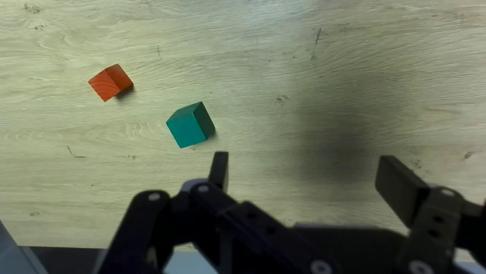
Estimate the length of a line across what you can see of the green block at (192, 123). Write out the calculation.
True size ~ 6.6 cm
Opposite edges: (172, 134), (209, 116)
Size in the image = sqrt((209 - 172)**2 + (134 - 116)**2) = 41 px
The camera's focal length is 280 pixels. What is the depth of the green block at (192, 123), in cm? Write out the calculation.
Depth = focal length * true size / size in the image = 280 * 6.6 / 41 = 45.1 cm
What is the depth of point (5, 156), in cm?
56.9
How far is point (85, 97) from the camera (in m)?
0.475
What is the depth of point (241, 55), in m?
0.408
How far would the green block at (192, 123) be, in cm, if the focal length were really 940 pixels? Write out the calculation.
Depth = focal length * true size / size in the image = 940 * 6.6 / 41 = 151.3 cm
